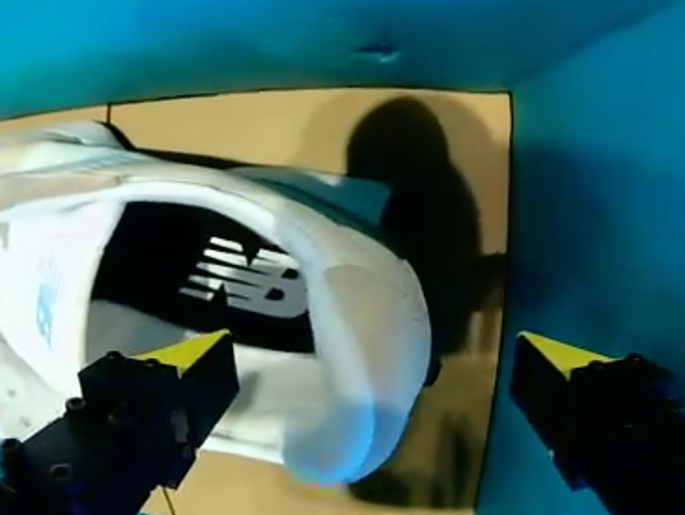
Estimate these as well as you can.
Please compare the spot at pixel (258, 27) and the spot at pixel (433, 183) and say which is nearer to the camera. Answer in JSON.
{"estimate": "spot at pixel (258, 27)"}
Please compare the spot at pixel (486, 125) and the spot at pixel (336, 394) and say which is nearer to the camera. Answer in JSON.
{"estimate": "spot at pixel (336, 394)"}
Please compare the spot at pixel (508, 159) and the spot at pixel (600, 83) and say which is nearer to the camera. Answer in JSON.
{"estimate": "spot at pixel (600, 83)"}
